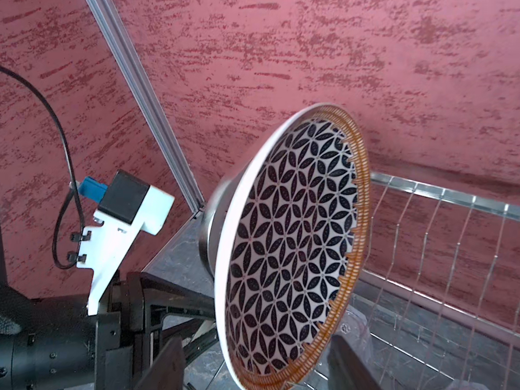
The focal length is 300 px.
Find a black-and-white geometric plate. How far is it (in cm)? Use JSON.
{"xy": [291, 249], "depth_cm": 25.7}
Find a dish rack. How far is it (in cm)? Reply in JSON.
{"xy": [519, 218], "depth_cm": 24.6}
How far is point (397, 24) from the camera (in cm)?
30.0
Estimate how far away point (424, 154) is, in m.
0.373
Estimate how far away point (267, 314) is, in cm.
24.1
